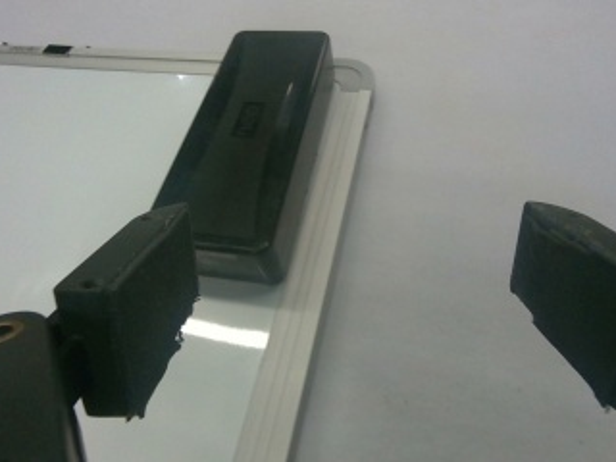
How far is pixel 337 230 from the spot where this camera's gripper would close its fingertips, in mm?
64

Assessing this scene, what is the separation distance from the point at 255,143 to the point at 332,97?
0.223ft

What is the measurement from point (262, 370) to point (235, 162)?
0.258ft

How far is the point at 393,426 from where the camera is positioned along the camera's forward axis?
0.14 m

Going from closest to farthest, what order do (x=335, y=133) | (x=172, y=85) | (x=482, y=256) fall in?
(x=482, y=256) → (x=335, y=133) → (x=172, y=85)

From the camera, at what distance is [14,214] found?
0.21 m

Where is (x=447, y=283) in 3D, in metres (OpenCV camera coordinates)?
(0.056, 0.021, 0.165)

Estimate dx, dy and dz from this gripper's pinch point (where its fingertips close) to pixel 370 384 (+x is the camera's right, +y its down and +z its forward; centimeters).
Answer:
(0.9, 4.8, 3.6)

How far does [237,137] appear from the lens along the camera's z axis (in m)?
0.17

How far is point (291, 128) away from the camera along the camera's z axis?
6.76 inches

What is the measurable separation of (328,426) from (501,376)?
63 mm

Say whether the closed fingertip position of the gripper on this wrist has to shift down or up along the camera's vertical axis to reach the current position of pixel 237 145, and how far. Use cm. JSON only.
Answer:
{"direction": "up", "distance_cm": 4.1}

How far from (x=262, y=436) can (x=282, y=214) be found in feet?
0.25

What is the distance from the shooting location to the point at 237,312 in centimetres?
16.3

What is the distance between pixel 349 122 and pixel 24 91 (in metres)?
0.20

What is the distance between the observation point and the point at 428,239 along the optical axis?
17.7 cm

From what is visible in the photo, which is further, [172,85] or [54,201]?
[172,85]

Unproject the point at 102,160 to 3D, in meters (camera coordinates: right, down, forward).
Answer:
(-0.108, -0.037, 0.224)

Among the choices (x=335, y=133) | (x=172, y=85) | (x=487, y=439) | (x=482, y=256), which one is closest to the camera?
(x=487, y=439)

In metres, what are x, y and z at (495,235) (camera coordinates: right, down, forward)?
(0.080, 0.002, 0.174)

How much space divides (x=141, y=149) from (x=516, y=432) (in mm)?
212

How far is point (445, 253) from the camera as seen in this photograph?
0.17 m

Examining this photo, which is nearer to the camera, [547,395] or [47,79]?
[547,395]

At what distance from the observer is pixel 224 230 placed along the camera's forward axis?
149 mm

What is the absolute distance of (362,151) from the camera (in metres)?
0.21

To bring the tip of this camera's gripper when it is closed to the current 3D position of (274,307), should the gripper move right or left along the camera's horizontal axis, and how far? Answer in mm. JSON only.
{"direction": "left", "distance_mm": 26}

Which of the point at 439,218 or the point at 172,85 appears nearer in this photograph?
the point at 439,218
